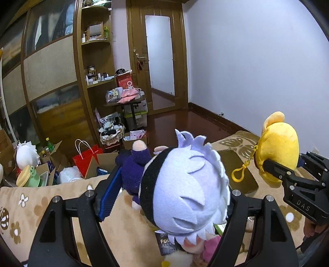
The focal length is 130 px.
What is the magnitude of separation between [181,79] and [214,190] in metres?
2.127

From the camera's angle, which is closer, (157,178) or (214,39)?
(157,178)

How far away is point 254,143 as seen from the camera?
1.595ft

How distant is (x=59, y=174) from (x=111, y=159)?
0.477 metres

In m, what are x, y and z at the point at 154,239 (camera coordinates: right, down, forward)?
(-0.020, 0.245, 0.218)

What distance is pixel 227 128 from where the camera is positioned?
1512 mm

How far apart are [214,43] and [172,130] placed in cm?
132.0

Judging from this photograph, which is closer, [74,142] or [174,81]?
[74,142]

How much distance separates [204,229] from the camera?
0.063 meters

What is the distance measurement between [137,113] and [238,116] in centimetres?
123.2

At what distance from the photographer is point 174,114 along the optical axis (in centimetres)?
206.4

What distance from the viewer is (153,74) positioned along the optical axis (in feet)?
5.957

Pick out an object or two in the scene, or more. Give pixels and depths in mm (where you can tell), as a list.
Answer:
- doll (184, 188): 68 mm
- yellow clip (239, 174)

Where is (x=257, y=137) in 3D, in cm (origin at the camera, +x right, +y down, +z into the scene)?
(51.1, 1.7, 54.5)

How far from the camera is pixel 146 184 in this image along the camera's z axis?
0.077 m

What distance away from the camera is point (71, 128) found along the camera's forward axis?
1.110 meters

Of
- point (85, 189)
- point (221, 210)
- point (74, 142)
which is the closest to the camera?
point (221, 210)

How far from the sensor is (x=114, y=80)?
126.6 cm
